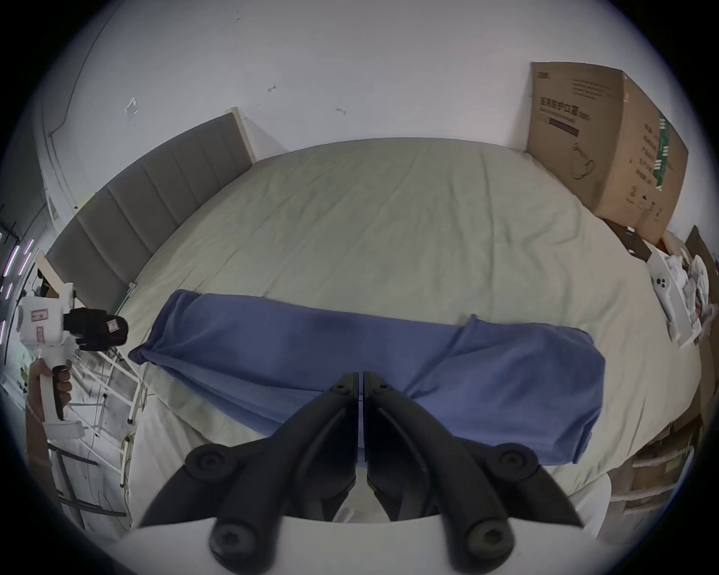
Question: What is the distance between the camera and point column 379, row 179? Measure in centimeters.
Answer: 51.0

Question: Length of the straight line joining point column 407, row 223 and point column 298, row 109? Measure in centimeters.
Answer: 98.0

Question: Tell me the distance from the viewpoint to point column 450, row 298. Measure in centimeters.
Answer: 25.6

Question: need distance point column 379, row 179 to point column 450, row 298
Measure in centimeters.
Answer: 39.7

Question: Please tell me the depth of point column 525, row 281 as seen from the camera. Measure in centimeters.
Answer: 25.1

